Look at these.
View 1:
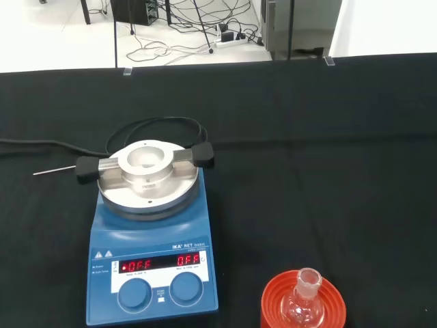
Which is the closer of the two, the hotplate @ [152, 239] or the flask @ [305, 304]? flask
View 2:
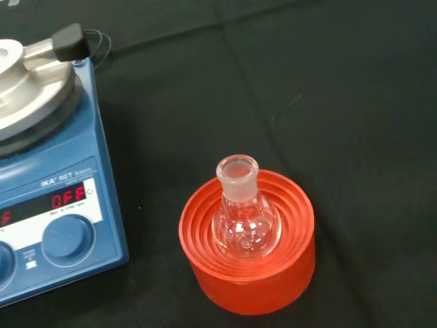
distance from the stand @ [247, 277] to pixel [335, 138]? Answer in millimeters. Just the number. 191
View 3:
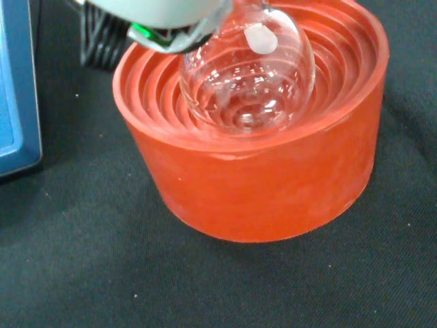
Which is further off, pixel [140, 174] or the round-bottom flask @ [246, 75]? pixel [140, 174]
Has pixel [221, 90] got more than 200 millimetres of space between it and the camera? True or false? false
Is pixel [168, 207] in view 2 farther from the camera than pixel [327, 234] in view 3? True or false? true
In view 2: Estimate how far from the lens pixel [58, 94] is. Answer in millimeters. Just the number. 379
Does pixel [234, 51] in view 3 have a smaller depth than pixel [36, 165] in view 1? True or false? true
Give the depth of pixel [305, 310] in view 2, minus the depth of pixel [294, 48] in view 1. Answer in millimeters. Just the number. -2155
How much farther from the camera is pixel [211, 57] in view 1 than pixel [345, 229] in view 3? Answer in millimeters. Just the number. 2597
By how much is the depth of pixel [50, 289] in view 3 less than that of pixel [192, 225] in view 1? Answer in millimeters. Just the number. 407
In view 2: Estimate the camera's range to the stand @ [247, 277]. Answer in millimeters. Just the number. 261
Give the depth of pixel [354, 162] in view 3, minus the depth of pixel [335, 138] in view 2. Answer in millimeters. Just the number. -261
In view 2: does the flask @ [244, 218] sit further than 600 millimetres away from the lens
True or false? false
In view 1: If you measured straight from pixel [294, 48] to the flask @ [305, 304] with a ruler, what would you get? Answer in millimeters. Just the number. 2173
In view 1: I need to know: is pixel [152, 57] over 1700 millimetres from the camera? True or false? true
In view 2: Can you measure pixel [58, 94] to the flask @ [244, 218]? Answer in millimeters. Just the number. 215
